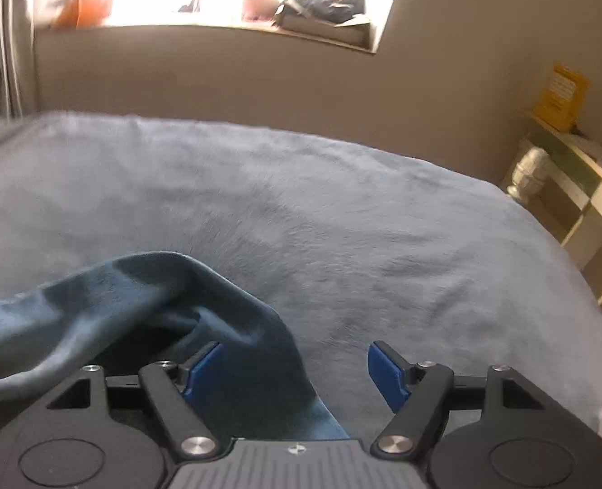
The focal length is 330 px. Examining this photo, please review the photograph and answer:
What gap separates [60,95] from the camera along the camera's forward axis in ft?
3.501

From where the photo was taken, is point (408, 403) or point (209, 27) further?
point (209, 27)

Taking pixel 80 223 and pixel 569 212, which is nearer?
pixel 80 223

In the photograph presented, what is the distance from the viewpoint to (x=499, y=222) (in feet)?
1.776

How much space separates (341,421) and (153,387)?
0.663 feet

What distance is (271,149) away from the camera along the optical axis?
55.5cm

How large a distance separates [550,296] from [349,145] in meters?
0.455

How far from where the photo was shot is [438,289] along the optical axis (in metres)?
0.371

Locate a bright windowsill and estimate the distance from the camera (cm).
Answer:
(202, 21), 106.9 cm

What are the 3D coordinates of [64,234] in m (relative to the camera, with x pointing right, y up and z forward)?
(-0.272, 0.016, 0.319)

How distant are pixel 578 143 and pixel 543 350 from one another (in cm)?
103.5

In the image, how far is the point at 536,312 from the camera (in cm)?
38.0

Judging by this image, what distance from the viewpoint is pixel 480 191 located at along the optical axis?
0.619 meters

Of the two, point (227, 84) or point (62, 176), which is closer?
point (62, 176)

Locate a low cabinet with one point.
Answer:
(593, 228)

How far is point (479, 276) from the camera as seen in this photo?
0.407 meters

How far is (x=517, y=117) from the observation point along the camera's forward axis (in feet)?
3.797

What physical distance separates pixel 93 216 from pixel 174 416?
1.218 feet

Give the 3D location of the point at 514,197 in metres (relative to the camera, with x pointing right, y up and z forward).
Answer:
(0.536, 0.127, 0.719)
